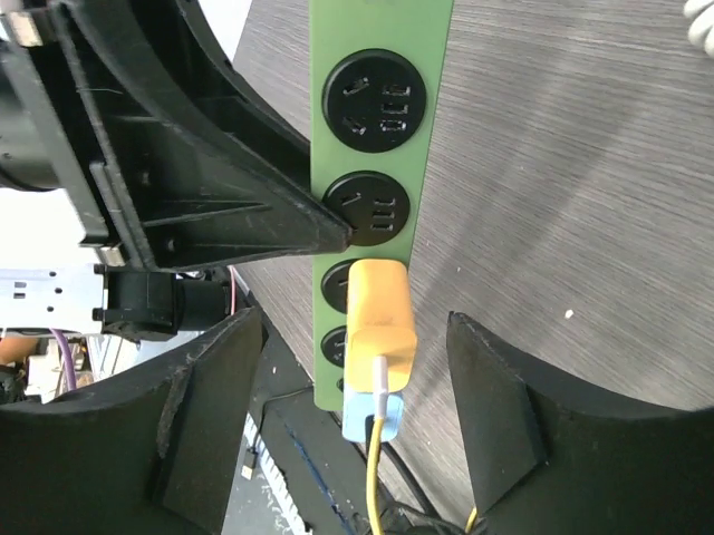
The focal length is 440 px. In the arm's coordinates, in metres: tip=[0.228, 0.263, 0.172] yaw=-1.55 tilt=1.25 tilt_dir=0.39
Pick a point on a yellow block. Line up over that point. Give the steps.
Yellow block: at (380, 314)
Spot straight below the gripper: (400, 324)
Gap right in the image ≈ -0.007 m
Gap up in the image ≈ 0.004 m
Image right, in the arm's axes = (cos(yaw), sin(yaw)) = (cos(-1.55), sin(-1.55)) = (0.021, -1.000)
Image up, in the arm's axes = (-sin(yaw), cos(yaw)) = (1.000, 0.021)
Move = gap right · image right + gap up · image up = -0.007 · (0.021, -1.000) + 0.004 · (1.000, 0.021) = (0.004, 0.007) m
Target = tip + move = (0.228, 0.263) + (0.004, 0.007) = (0.232, 0.270) m
Length of the move = √(0.004² + 0.007²) = 0.008 m
Lined up before the move (within 0.02 m)? 0.008 < 0.02, so yes
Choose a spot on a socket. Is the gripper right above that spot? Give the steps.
Socket: at (375, 89)
Spot straight below the gripper: (400, 324)
Gap right in the image ≈ 0.017 m (measured in the arm's xy plane; from this camera angle, the point appears left of the landing spot)
Gap up in the image ≈ 0.079 m
Image right, in the arm's axes = (cos(yaw), sin(yaw)) = (cos(-1.55), sin(-1.55)) = (0.021, -1.000)
Image up, in the arm's axes = (-sin(yaw), cos(yaw)) = (1.000, 0.021)
Move = gap right · image right + gap up · image up = 0.017 · (0.021, -1.000) + 0.079 · (1.000, 0.021) = (0.079, -0.015) m
Target = tip + move = (0.228, 0.263) + (0.079, -0.015) = (0.307, 0.248) m
Length of the move = √(0.079² + (-0.015)²) = 0.080 m
Lined up (within 0.02 m)? 0.080 ≥ 0.02, so no
